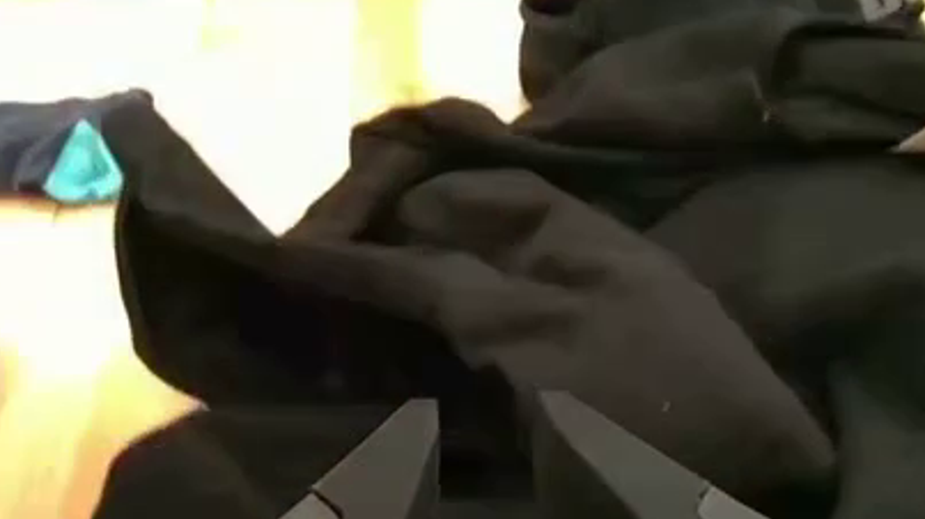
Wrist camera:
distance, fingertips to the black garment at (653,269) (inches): 3
